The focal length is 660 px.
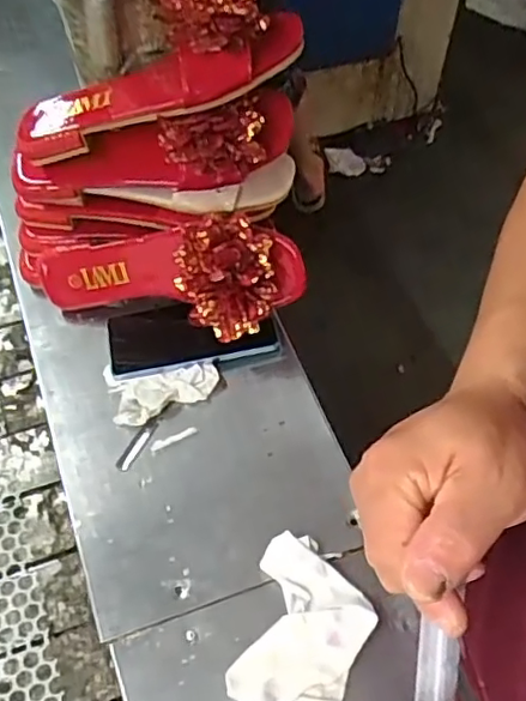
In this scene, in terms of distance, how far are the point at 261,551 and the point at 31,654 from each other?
203 millimetres

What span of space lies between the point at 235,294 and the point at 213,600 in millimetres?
258

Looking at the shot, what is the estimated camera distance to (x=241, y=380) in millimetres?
645

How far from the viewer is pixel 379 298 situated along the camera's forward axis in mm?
1869

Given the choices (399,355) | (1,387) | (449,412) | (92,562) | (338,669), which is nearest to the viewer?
(449,412)

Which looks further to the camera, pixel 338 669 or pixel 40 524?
pixel 40 524

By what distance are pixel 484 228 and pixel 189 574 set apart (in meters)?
1.679

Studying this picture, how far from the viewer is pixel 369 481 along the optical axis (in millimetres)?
271

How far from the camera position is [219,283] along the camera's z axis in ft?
1.887

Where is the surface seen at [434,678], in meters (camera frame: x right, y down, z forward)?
(0.071, 0.136, 0.263)

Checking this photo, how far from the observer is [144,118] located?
0.564m

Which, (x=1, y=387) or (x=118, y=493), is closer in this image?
(x=118, y=493)

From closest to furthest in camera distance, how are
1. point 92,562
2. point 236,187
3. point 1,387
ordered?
point 92,562, point 236,187, point 1,387

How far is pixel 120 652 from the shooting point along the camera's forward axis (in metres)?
0.492

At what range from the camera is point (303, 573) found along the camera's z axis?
516 millimetres

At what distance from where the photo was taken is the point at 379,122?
1932mm

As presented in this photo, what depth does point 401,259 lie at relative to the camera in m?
1.916

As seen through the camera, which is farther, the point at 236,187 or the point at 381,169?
the point at 381,169

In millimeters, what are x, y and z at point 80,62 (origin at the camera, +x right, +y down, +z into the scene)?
(-157, -246, 600)

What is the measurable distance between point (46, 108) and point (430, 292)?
56.44 inches

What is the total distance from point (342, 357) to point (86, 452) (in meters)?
1.264

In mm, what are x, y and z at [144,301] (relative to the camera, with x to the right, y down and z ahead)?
(-117, -47, 662)

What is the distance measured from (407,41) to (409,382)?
0.833 meters
